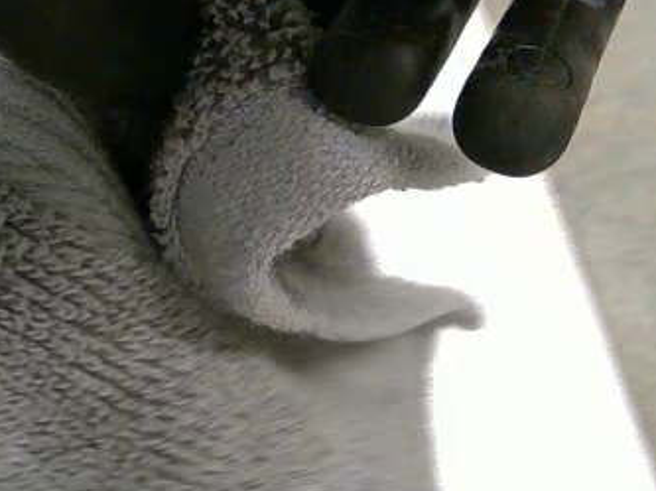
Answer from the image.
[request] Pixel (621, 346) is how far from the camera (cm)? Tell me briefly.
[reply] Roughly 62.8 cm.
[request] Camera distance of pixel (645, 334) (cm)? Tell me briefly.
[reply] That's 62.1 cm.
[request] Say the depth of pixel (635, 135). Use cm. Tell me briefly.
[reply] 66.2 cm.
[request] Pixel (580, 202) is how far from the camera (cm)? Tell me briefly.
[reply] Roughly 67.6 cm.
[request] So how far away from us is pixel (653, 245) in this picture (cm)? Tell me briefly.
[reply] Roughly 63.3 cm from the viewpoint.
